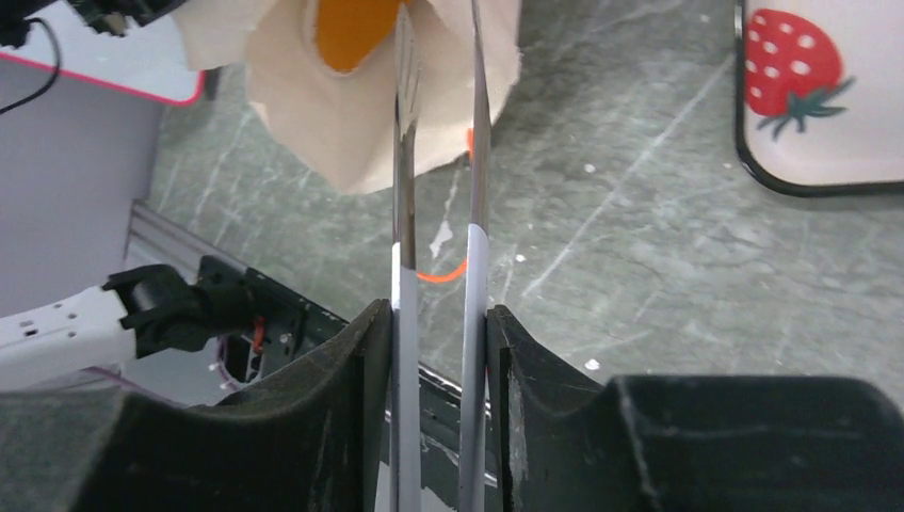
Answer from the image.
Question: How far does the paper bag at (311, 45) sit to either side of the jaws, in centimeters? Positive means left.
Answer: +10.7

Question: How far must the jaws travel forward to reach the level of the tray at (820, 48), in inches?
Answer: 8.4

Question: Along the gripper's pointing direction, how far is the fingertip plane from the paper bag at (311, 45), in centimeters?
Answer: 25.9

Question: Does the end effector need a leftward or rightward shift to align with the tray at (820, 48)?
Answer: right

